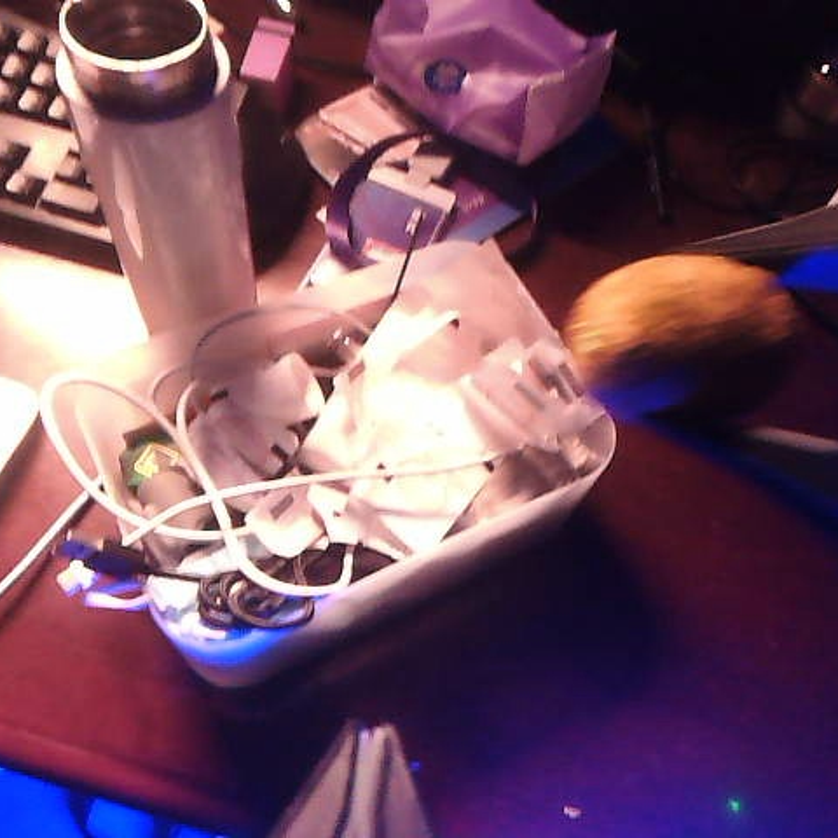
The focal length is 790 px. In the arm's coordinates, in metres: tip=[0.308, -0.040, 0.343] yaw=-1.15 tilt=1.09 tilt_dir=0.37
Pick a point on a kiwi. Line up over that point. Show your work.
Kiwi: at (676, 330)
Spot straight below the gripper: below the picture
Error right in the picture ≈ 0.083 m
Error up in the picture ≈ 0.132 m
Picture right, in the arm's axes = (cos(yaw), sin(yaw)) = (cos(-1.15), sin(-1.15)) = (0.408, -0.913)
Picture up, in the arm's axes = (-sin(yaw), cos(yaw)) = (0.913, 0.408)
Move = error right * picture right + error up * picture up = 0.083 * (0.408, -0.913) + 0.132 * (0.913, 0.408) = (0.154, -0.022) m
Target = tip + move = (0.308, -0.040) + (0.154, -0.022) = (0.462, -0.062) m
Distance to move = sqrt(0.154^2 + (-0.022)^2) = 0.156 m
Already lined up (within 0.02 m)? 0.156 >= 0.02, so no
